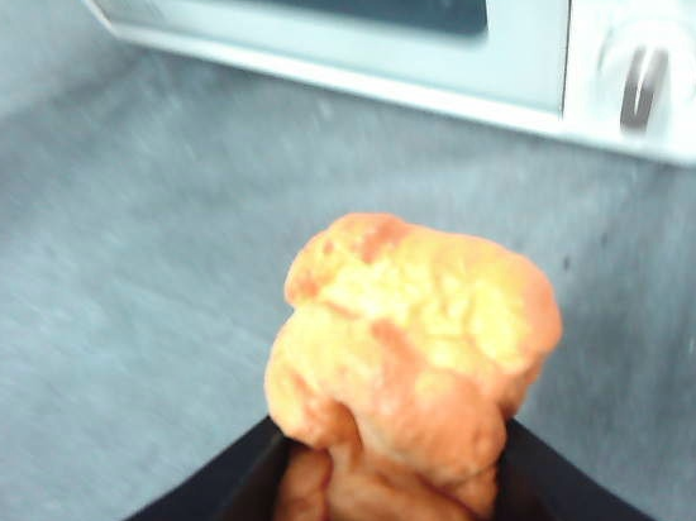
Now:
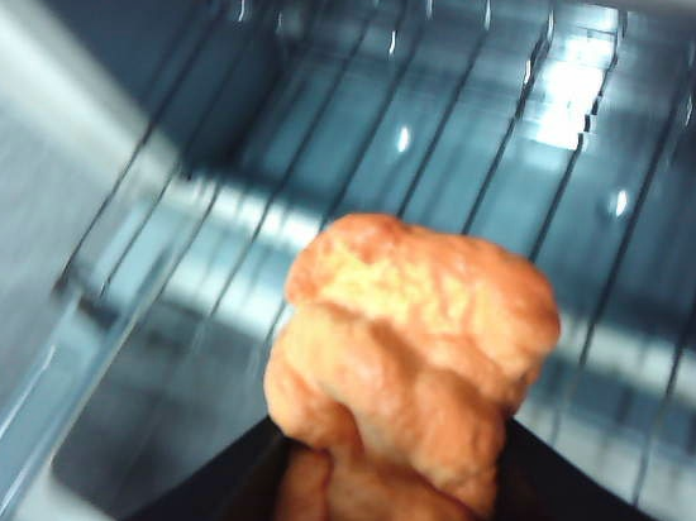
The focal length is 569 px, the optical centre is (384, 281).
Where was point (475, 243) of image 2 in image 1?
moved
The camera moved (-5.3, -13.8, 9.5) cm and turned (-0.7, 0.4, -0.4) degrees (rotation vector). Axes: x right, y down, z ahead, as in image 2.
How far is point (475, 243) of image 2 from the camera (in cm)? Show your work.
Same point in image 1: it moved, so can't triangulate
Depth by eye: about 10.3 cm
